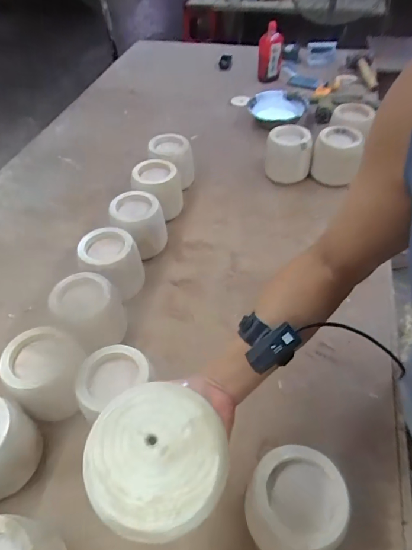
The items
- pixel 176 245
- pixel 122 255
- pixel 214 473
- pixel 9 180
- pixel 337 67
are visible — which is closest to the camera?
pixel 214 473

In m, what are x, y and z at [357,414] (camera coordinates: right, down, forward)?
(0.273, 0.251, 0.675)

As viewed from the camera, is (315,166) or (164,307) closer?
(164,307)

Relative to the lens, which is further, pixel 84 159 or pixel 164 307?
pixel 84 159

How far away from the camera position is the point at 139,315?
86.6cm

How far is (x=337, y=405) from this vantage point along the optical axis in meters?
0.690

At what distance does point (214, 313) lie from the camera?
0.813 meters

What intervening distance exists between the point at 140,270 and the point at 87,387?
0.319 m

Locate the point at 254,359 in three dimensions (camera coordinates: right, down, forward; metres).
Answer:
(0.059, 0.103, 0.459)

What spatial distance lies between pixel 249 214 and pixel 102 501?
0.819 meters

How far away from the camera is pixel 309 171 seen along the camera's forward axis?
1.061m

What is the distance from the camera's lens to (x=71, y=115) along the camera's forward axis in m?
1.229

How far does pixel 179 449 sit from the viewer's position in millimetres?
353

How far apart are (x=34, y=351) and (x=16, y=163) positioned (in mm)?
745

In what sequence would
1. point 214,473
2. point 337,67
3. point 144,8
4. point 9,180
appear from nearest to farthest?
point 214,473 → point 9,180 → point 337,67 → point 144,8

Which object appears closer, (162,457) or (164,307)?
(162,457)

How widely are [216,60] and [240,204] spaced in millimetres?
842

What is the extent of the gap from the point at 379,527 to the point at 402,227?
47.5 centimetres

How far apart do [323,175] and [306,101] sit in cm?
36.5

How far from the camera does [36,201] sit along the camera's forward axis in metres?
1.094

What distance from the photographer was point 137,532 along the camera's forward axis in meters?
0.324

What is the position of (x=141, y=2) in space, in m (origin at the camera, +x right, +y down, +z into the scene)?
(-0.385, -1.631, 2.247)

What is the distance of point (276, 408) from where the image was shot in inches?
27.44
